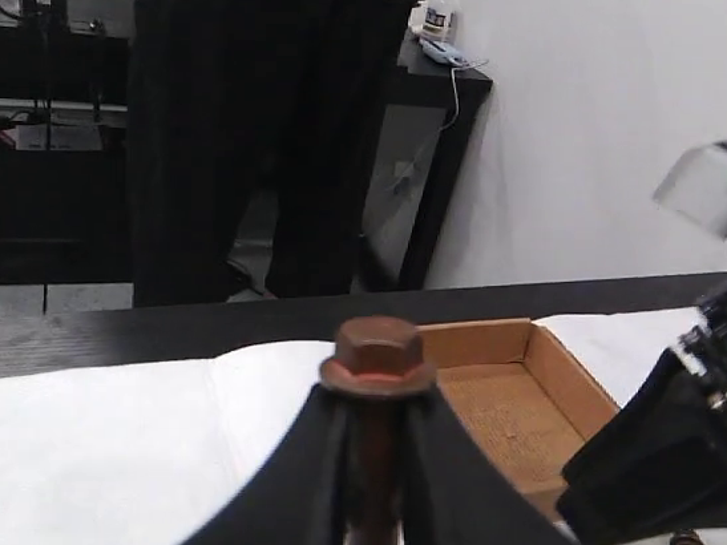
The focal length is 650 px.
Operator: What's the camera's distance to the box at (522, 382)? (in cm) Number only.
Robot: 54.7
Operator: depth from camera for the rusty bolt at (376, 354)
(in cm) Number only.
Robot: 10.8
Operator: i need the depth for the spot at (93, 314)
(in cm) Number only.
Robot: 52.6
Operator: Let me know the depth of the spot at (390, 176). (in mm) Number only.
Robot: 1781
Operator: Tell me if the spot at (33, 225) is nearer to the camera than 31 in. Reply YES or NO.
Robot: NO.
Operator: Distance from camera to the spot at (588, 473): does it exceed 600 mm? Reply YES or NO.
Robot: NO.
